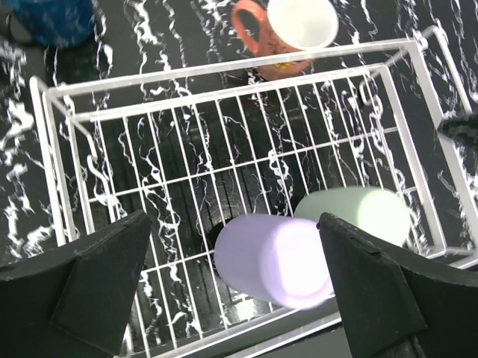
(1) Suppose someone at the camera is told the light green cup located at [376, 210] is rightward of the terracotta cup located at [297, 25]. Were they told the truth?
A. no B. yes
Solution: B
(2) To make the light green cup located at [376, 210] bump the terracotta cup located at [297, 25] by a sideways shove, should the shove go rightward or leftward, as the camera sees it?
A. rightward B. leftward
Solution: B
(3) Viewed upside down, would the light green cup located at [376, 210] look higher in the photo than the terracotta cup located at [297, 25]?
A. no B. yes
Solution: B
